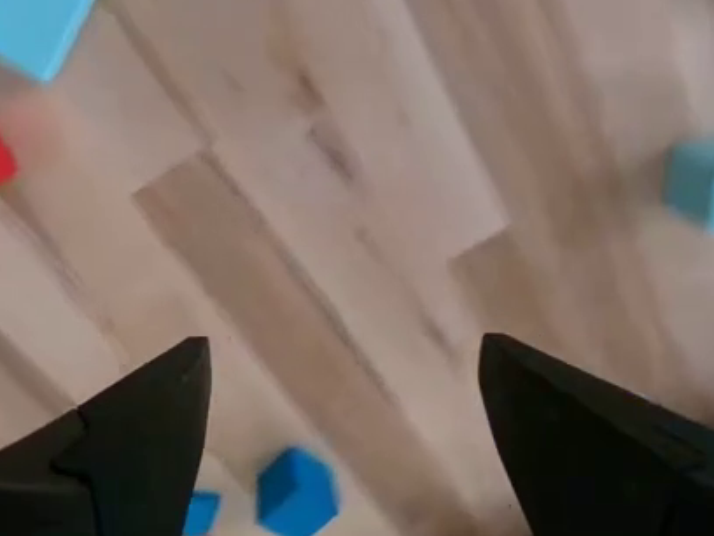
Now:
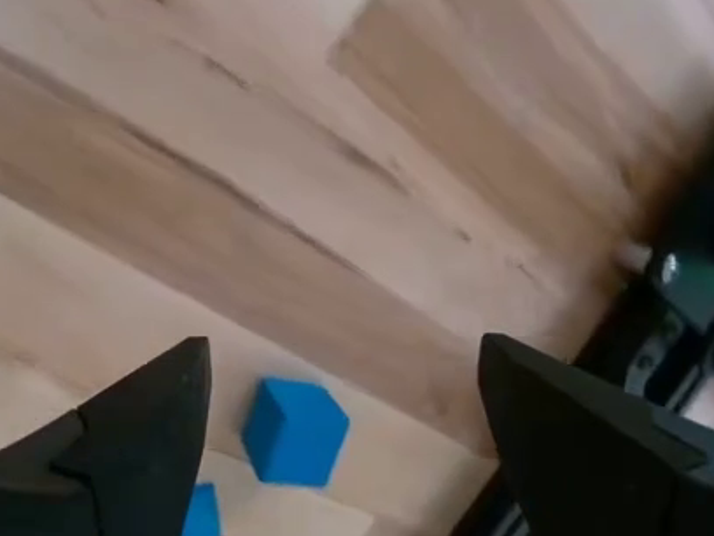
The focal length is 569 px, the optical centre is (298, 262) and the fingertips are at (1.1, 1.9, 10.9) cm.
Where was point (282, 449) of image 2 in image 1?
[285, 509]
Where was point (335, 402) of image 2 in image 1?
[338, 486]
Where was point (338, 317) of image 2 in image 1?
[367, 430]
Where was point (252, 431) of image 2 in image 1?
[267, 482]
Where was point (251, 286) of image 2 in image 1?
[315, 384]
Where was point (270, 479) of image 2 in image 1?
[265, 523]
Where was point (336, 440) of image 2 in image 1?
[326, 517]
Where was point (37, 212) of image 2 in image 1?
[202, 283]
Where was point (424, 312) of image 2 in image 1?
[430, 451]
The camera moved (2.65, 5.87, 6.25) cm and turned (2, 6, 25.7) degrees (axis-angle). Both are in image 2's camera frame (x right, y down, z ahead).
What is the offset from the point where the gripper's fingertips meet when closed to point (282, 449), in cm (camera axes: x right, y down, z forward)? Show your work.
Match in image 1: (285, 509)
Lens distortion: small
Corrected for the turn = (285, 509) rotated by (-2, -6, -25.7) degrees = (341, 526)
Disparity in y = 526 - 449 = 77 px
Pixels from centre = 526 - 262 = 264 px
Depth = (focal length * move down - pixels from centre * move ahead) / disparity = (569 * 5.87 - 264 * 6.25) / 77 = (3340.03 - 1650) / 77 = 1690.03 / 77 = 21.9 cm
Right of the camera = (x - centre x) * depth / focal length = (282 - 298) * 21.9 / 569 = -0.6 cm
Down from the camera = (y - centre y) * depth / focal length = (449 - 262) * 21.9 / 569 = 7.2 cm
Offset = (right, down, depth) - fingertips = (-0.6, 7.2, 21.9) - (1.1, 1.9, 10.9) = (-1.7, 5.3, 11.0) cm
Between the fingers? no
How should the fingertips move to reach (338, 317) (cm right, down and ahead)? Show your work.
Match in image 1: (367, 430)
Lens distortion: small
Corrected for the turn = (367, 430) rotated by (-2, -6, -25.7) degrees = (379, 415)
Disparity in y = 415 - 317 = 98 px
Pixels from centre = 415 - 262 = 153 px
Depth = (focal length * move down - pixels from centre * move ahead) / disparity = (569 * 5.87 - 153 * 6.25) / 98 = (3340.03 - 956.25) / 98 = 2383.78 / 98 = 24.3 cm
Right of the camera = (x - centre x) * depth / focal length = (338 - 298) * 24.3 / 569 = 1.7 cm
Down from the camera = (y - centre y) * depth / focal length = (317 - 262) * 24.3 / 569 = 2.3 cm
Offset = (right, down, depth) - fingertips = (1.7, 2.3, 24.3) - (1.1, 1.9, 10.9) = (0.6, 0.4, 13.4) cm
Between the fingers? no
